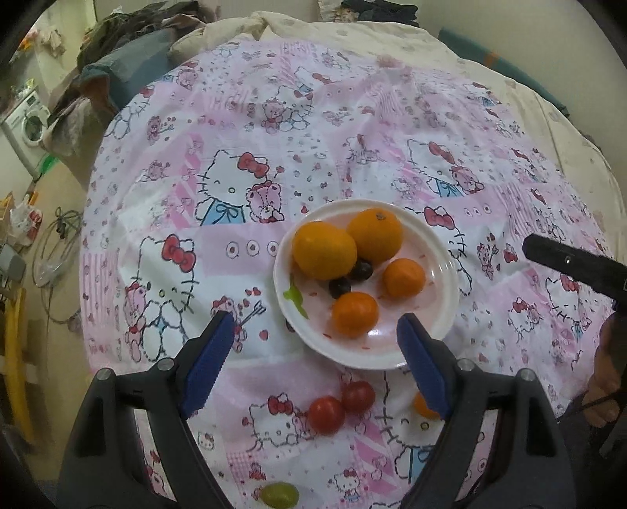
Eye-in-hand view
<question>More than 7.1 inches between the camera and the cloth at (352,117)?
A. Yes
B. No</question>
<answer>A</answer>
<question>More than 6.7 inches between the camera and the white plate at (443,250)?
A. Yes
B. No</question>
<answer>A</answer>
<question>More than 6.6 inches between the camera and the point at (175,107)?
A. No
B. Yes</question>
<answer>B</answer>
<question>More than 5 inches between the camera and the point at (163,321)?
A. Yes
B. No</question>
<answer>A</answer>
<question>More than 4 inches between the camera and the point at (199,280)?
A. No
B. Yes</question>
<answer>B</answer>
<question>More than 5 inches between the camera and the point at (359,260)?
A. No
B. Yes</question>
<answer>B</answer>
